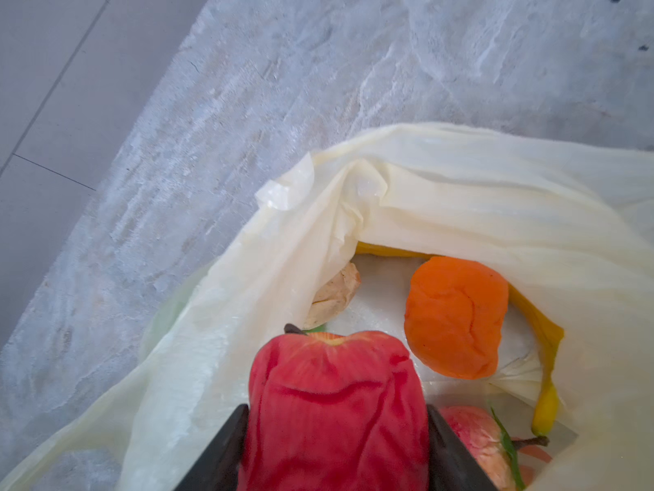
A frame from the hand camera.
So how far away from us is the wrinkled red fruit seen at (331, 383) in this picture? Report lengths in cm.
7.2
Give me the depth of the spot at (107, 47). Report lengths in cm.
34.7
Please report how much more distance separates the camera from the spot at (192, 151) than from the spot at (253, 239). Report lengths in cm.
18.3
Looking at this photo, what's the depth of the spot at (101, 459)? Report lengths in cm.
25.2
I'm trying to tell which is farther from the camera, the spot at (552, 44) or the spot at (205, 29).
spot at (205, 29)
Give me the range from the camera to the spot at (225, 132). Report lengths in cm.
30.2
